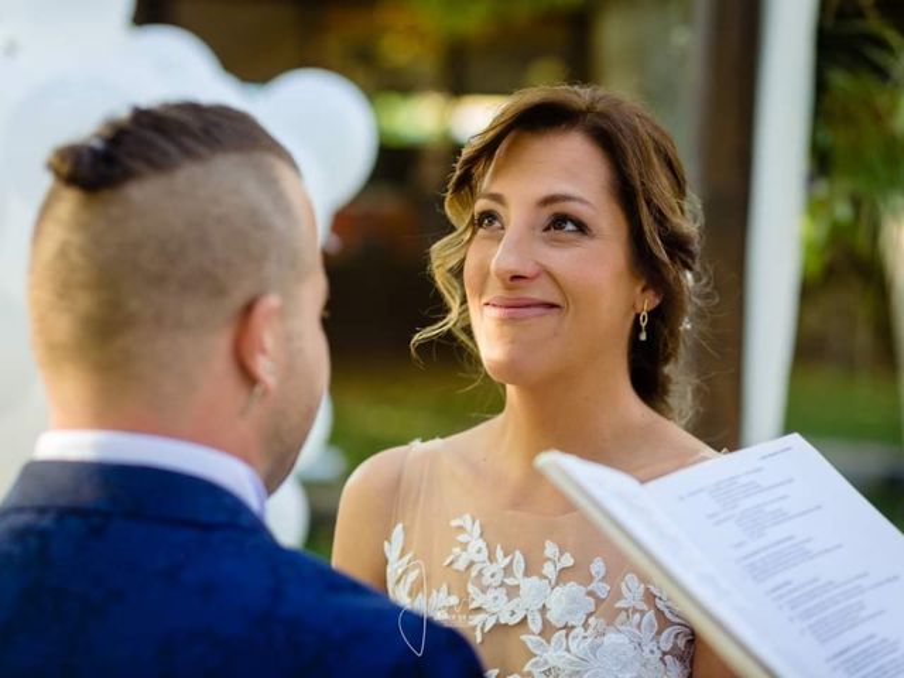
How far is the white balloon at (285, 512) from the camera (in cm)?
460.5
